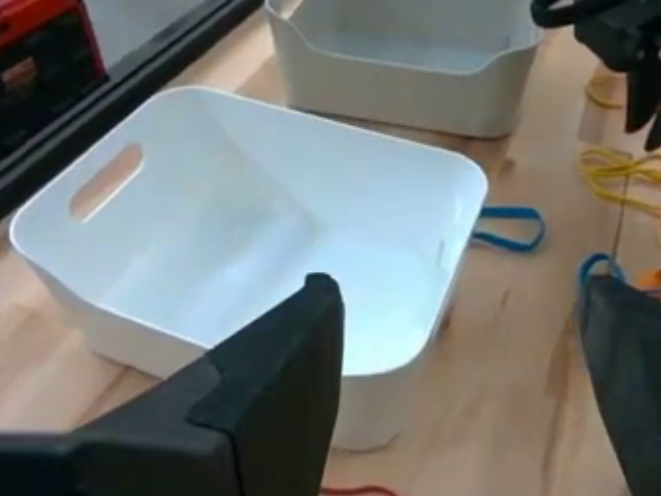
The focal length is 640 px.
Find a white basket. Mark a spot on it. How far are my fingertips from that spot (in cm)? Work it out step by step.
Where the fingertips would meet: pixel (466, 301), depth ≈ 11.0 cm
White basket: pixel (405, 30), depth ≈ 56.1 cm
Forward = object depth − fingertip depth = 56.1 − 11.0 = 45.1 cm
Right of the fingertips ≈ -1.2 cm
Down from the fingertips ≈ -16.1 cm
Total distance = √(forward² + right² + down²) = √(45.1² + (-1.2)² + (-16.1)²) = 47.9 cm
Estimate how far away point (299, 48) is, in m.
0.445
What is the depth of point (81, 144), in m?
0.439
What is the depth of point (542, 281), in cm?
37.7
